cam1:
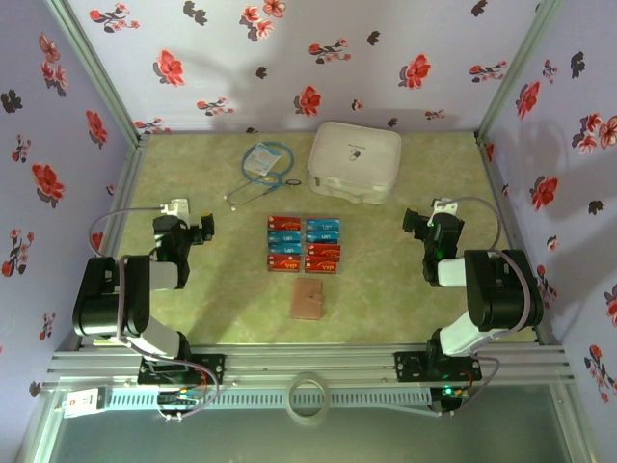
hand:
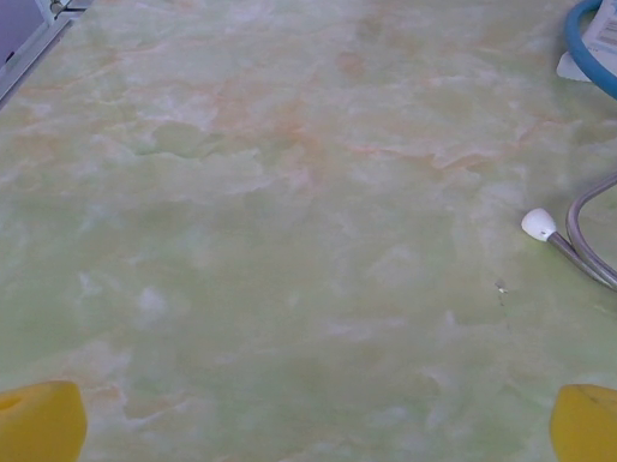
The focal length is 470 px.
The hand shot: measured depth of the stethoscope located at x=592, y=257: 179 millimetres.
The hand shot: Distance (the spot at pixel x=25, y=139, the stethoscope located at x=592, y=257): 282 millimetres.
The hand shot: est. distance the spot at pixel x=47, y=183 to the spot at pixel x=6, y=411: 185 millimetres.
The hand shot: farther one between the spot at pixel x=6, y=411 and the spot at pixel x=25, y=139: The spot at pixel x=25, y=139.
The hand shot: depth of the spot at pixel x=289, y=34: 315 millimetres.
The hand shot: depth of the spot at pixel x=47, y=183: 234 millimetres.
